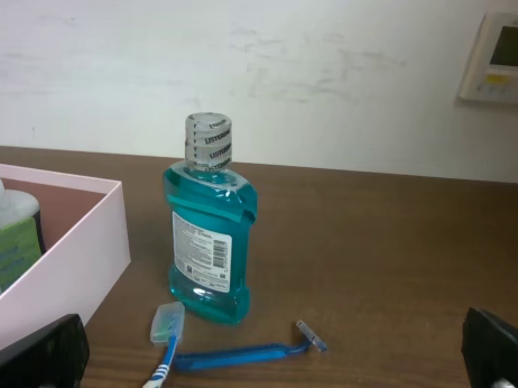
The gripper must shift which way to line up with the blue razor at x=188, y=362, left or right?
left
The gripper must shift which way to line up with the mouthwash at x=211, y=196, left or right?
left
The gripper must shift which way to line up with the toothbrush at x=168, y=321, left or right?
left
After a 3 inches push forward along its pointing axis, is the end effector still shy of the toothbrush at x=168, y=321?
yes
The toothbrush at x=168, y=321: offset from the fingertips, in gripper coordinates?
3.1 inches left, 5.7 inches down, 6.3 inches forward
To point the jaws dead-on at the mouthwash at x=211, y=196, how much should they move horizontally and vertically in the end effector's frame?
1.4 inches left, 1.3 inches down
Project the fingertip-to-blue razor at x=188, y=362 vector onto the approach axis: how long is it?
4.8 inches
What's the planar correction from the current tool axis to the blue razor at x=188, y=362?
2.1 inches left, 5.9 inches down
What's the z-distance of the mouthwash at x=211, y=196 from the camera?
10.0 inches
